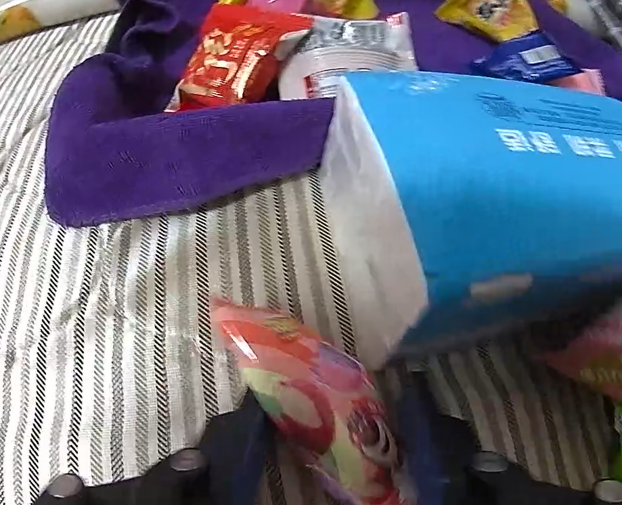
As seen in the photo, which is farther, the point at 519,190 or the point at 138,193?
the point at 138,193

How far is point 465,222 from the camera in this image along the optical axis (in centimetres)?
9.4

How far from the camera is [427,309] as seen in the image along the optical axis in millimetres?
90

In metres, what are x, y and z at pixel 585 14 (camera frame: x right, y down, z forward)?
(0.287, -0.264, 0.321)

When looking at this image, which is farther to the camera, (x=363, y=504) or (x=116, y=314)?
(x=116, y=314)

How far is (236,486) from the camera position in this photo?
0.073 metres

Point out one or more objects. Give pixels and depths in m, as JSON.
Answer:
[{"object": "pink cone-shaped snack", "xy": [324, 412], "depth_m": 0.098}]

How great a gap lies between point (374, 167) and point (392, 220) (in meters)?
0.017

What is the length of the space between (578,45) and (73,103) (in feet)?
1.113

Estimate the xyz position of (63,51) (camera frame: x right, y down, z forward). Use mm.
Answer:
(-186, -151, 244)

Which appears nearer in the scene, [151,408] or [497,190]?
[497,190]

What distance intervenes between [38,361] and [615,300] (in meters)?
0.201

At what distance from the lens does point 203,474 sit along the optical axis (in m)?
0.074

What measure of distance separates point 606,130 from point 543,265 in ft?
0.267

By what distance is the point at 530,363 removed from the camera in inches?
5.24

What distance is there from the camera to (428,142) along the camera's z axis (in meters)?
0.107

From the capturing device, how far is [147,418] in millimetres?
117

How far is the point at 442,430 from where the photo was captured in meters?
0.088
